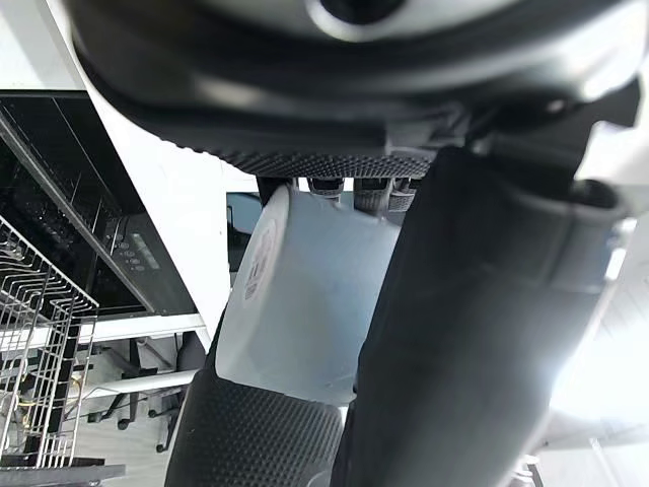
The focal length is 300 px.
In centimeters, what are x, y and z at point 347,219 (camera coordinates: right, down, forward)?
(0.3, -1.2, 9.2)

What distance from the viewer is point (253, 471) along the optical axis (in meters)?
0.117

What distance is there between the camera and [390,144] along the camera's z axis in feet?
0.180

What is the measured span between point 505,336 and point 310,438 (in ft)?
0.352

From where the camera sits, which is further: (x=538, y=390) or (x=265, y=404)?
(x=265, y=404)

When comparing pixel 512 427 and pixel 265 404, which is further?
pixel 265 404

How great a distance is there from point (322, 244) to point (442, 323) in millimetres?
43

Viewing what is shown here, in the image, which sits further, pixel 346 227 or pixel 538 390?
pixel 346 227

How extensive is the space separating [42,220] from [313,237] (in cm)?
57.2

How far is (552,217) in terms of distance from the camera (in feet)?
0.147

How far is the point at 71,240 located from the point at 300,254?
1.934ft

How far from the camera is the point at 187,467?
0.118 m

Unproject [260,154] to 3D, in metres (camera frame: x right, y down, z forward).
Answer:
(-0.017, -0.023, 0.065)

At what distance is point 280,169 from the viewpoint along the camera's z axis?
7.6 cm

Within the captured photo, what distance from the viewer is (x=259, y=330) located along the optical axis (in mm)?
81

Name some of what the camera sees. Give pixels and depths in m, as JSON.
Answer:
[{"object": "cup", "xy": [305, 294], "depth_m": 0.081}]

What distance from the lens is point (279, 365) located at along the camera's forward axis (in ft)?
0.267

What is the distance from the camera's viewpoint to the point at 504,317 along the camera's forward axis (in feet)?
0.158
